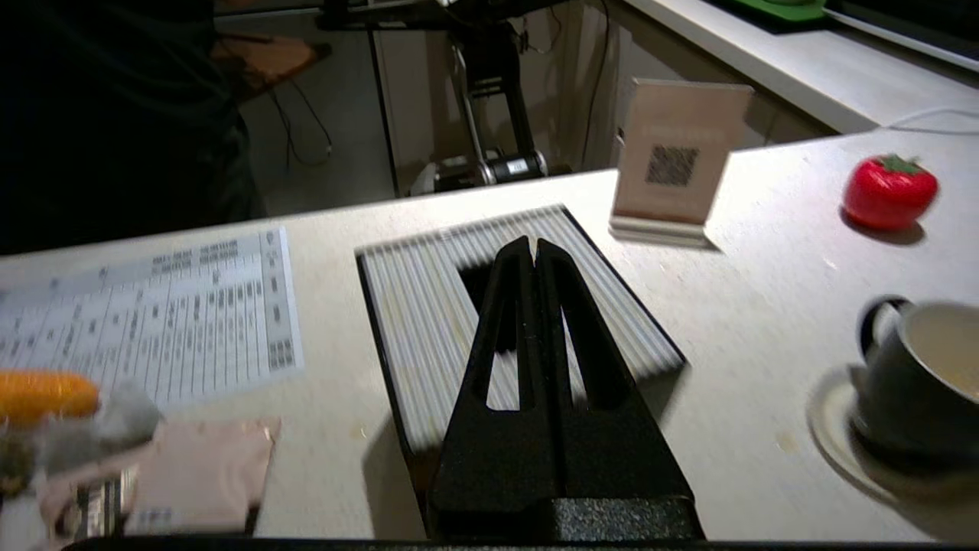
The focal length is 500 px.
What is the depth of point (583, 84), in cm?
168.2
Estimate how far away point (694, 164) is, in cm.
48.2
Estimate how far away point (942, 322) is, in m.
0.33
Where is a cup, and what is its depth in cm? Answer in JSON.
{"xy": [915, 414], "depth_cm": 30.3}
